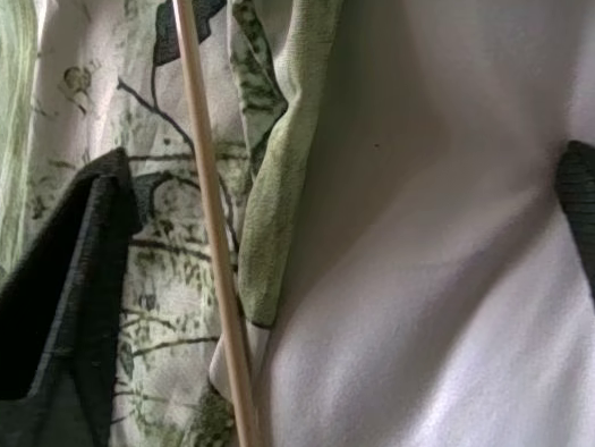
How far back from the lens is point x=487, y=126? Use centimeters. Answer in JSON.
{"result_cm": 11.0}
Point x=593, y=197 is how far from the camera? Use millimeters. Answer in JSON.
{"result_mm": 91}
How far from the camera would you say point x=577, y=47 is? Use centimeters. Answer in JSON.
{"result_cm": 9.7}
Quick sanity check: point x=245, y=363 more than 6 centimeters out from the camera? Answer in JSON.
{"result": true}
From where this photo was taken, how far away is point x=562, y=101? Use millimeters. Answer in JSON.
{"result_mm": 101}
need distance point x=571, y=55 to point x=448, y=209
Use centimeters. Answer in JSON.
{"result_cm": 3.1}
